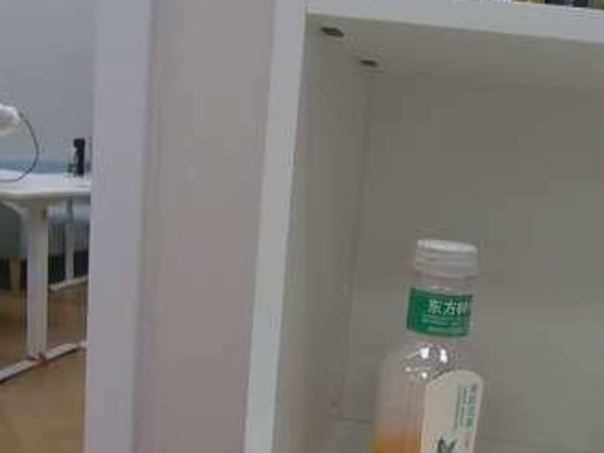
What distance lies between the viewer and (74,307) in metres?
4.071

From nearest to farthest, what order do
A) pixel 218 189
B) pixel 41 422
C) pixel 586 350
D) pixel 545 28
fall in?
pixel 545 28
pixel 586 350
pixel 218 189
pixel 41 422

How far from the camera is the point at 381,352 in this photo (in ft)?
2.227

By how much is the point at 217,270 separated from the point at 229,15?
0.777ft

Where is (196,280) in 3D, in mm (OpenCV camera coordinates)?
(-102, 54, 738)

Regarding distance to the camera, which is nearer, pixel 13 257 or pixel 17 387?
pixel 17 387

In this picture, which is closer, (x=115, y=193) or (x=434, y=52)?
(x=434, y=52)

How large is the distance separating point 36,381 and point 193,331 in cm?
244.3

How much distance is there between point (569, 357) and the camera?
634mm

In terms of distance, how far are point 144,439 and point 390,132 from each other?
0.404m

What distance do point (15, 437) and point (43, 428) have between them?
98 millimetres

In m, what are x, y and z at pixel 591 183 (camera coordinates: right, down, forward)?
(0.254, -0.039, 0.618)

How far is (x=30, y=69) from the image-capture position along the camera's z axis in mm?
5067

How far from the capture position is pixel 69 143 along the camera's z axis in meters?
5.351

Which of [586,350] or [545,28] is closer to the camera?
[545,28]

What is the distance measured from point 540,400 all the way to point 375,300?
0.181 metres

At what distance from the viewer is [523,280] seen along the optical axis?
64.0 cm

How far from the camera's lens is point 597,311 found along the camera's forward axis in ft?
2.050

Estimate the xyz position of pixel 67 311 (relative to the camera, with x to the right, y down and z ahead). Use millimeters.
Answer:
(-1203, 453, 3971)

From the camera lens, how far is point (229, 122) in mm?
714

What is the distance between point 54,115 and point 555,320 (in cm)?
502.8

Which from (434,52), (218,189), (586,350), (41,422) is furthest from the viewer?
(41,422)

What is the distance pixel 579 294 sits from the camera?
2.061 ft
